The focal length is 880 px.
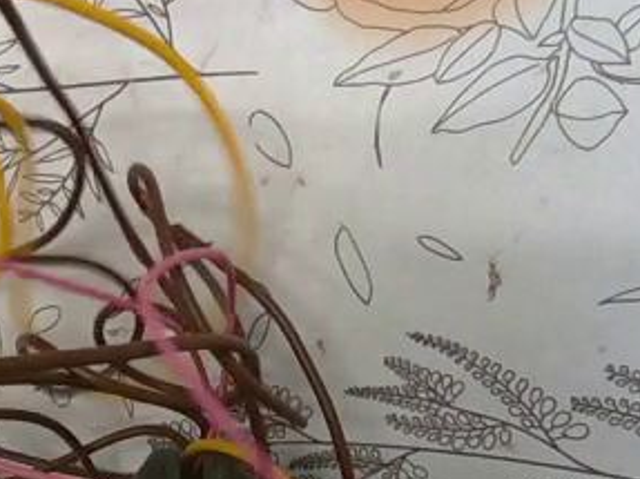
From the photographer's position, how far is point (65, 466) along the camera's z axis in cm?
15.4

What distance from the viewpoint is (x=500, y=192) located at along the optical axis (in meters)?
0.135

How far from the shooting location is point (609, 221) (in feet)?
0.428

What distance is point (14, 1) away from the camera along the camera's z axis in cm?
16.2

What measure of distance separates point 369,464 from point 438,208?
42 millimetres

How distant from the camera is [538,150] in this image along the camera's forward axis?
13.4 cm

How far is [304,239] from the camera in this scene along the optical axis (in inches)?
5.68

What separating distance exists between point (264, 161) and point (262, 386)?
37 mm

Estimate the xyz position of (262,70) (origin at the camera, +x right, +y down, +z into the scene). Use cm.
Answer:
(-1.0, -2.7, 14.7)

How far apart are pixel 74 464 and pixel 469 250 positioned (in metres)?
0.080

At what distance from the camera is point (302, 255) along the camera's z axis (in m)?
0.144

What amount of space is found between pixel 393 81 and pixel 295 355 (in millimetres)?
45

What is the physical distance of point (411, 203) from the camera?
0.139 m

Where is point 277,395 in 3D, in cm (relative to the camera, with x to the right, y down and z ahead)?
(-0.7, 2.6, 14.5)

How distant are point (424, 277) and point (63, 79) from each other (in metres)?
0.074

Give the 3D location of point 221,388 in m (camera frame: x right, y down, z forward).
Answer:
(-0.016, 0.024, 0.138)

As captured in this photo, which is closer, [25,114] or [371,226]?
[371,226]

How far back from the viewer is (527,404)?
5.24 inches

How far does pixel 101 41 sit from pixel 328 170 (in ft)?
0.159

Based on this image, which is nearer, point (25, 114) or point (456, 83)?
point (456, 83)
